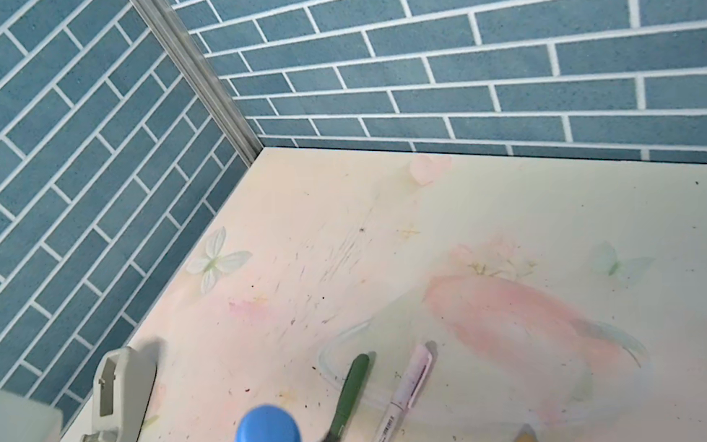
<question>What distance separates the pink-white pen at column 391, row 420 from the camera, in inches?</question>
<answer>17.6</answer>
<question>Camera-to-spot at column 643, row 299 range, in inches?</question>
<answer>17.6</answer>
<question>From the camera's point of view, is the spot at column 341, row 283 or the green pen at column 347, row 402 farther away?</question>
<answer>spot at column 341, row 283</answer>
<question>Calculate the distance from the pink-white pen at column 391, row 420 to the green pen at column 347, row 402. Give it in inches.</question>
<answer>1.8</answer>
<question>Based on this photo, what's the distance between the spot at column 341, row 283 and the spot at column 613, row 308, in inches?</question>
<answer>10.1</answer>
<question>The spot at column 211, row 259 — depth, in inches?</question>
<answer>27.4</answer>
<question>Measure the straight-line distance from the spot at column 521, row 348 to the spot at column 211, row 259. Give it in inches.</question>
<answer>16.7</answer>
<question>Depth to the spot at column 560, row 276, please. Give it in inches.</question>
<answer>19.0</answer>
